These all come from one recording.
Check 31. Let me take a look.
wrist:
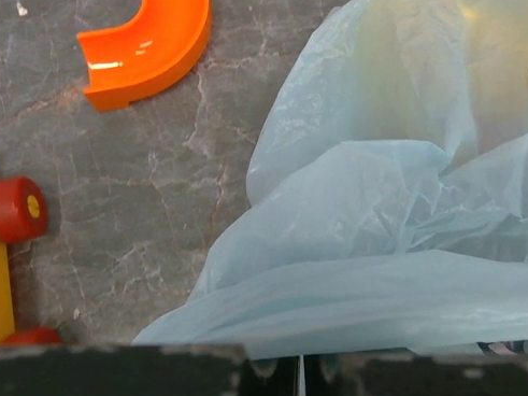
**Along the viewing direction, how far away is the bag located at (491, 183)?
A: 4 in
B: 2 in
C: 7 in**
C: 7 in

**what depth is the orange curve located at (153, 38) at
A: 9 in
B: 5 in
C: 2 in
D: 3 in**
A: 9 in

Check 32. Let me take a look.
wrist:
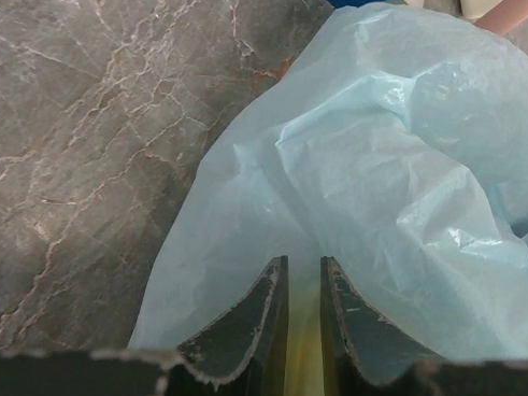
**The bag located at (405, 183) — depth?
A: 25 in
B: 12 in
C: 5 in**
C: 5 in

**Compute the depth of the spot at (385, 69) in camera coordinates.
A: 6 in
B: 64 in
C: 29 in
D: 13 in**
A: 6 in

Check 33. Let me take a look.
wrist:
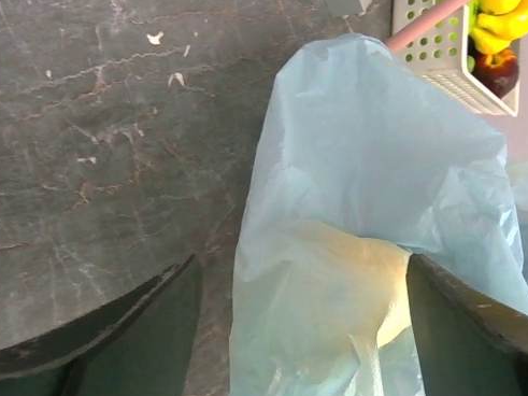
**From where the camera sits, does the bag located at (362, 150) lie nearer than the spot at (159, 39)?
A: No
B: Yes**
B: Yes

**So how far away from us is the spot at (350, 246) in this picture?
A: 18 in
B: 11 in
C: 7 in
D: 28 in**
C: 7 in

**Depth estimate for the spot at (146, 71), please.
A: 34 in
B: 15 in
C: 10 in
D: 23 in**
C: 10 in

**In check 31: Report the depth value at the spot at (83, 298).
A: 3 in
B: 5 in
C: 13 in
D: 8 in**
D: 8 in

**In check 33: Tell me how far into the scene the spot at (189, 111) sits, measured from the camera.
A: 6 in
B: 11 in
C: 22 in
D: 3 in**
B: 11 in

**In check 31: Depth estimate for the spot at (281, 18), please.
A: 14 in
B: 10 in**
B: 10 in

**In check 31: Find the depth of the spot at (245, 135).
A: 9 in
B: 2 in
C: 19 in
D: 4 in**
A: 9 in

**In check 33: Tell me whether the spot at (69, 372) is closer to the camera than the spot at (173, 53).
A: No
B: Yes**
B: Yes

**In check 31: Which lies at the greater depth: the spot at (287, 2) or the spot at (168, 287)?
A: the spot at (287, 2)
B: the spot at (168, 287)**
A: the spot at (287, 2)

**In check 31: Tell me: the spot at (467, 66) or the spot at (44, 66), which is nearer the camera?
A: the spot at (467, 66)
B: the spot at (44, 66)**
A: the spot at (467, 66)

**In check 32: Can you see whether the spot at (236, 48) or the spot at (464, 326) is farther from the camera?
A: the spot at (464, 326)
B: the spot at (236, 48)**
B: the spot at (236, 48)

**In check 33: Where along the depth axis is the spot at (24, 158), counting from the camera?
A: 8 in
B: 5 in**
A: 8 in

